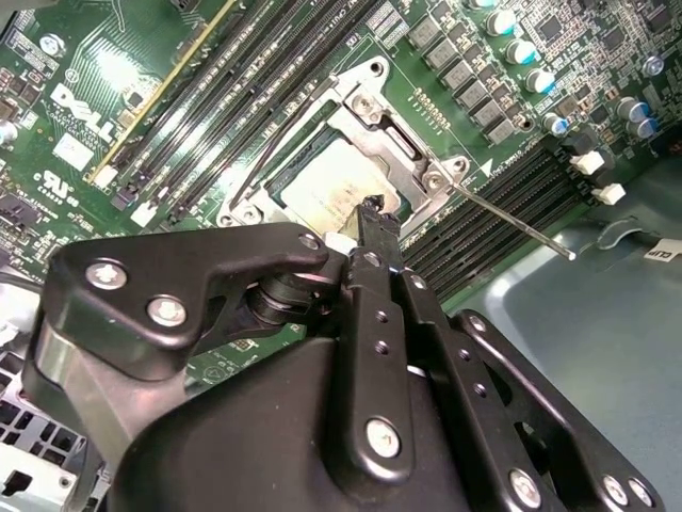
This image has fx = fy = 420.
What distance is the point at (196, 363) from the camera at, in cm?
Roughly 24.3 cm.
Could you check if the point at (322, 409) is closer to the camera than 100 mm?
Yes
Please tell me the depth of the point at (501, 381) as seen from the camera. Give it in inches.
Looks like 4.2 in.
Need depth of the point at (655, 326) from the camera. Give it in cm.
About 15.2 cm from the camera.
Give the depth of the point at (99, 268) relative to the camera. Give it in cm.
About 7.2 cm from the camera.
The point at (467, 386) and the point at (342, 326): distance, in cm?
I'd say 2.8 cm.
